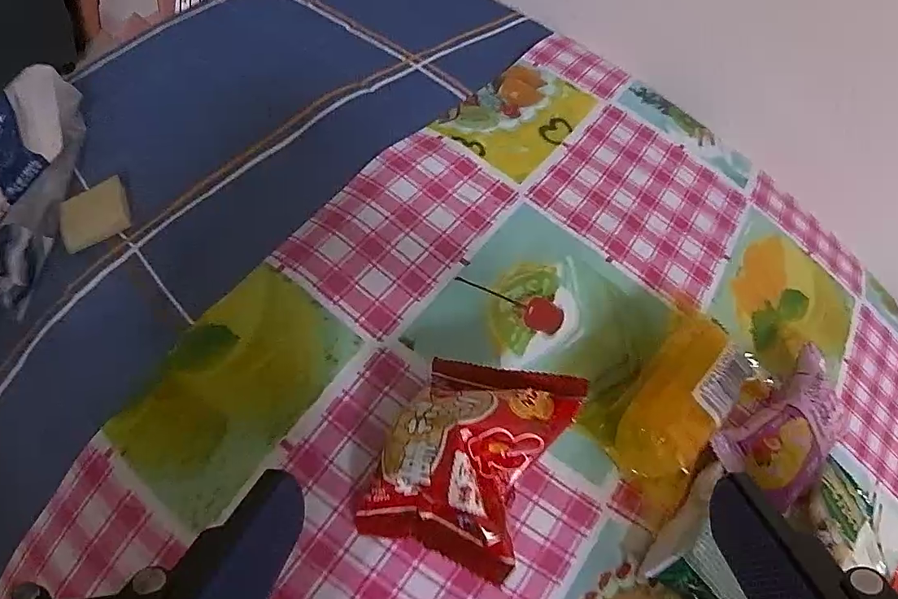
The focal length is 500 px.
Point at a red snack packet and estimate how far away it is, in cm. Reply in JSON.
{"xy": [457, 449], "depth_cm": 14.8}
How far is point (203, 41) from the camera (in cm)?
26.6
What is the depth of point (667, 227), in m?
0.29
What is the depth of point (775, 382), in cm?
26.1
